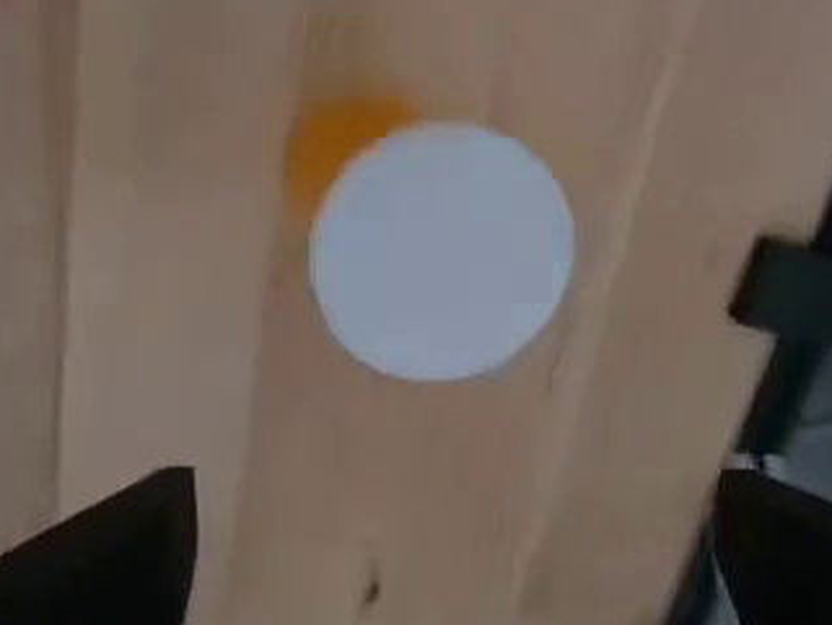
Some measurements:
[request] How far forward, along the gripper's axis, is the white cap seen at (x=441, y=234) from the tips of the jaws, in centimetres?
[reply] 4.8 cm
